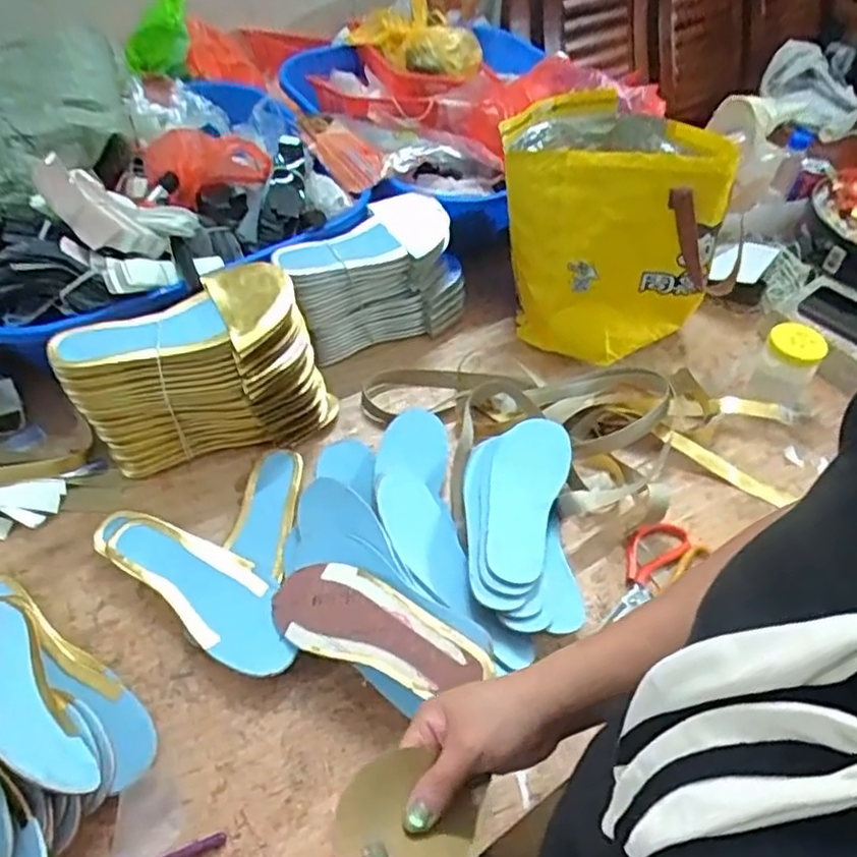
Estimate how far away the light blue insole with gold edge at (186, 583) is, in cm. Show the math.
Edge pixels: (124, 511), (290, 667)
Actual size ≈ 24.2 cm
Size in the image = √((290 - 124)² + (667 - 511)²) = 228 px
Focal length ≈ 680 px
Depth = focal length × actual size / size in the image = 680 × 24.2 / 228 = 72.2 cm
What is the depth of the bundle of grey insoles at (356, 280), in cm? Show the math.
Edge pixels: (294, 293), (450, 222)
Actual size ≈ 24.8 cm
Size in the image = √((450 - 294)² + (293 - 222)²) = 171 px
Depth = focal length × actual size / size in the image = 680 × 24.8 / 171 = 98.6 cm
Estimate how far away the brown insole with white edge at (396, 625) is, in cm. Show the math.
Edge pixels: (278, 589), (493, 674)
Actual size ≈ 22.0 cm
Size in the image = √((493 - 278)² + (674 - 589)²) = 231 px
Depth = focal length × actual size / size in the image = 680 × 22.0 / 231 = 64.8 cm
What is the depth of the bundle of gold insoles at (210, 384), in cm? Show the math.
Edge pixels: (69, 400), (303, 315)
Actual size ≈ 29.7 cm
Size in the image = √((303 - 69)² + (400 - 315)²) = 249 px
Depth = focal length × actual size / size in the image = 680 × 29.7 / 249 = 81.1 cm
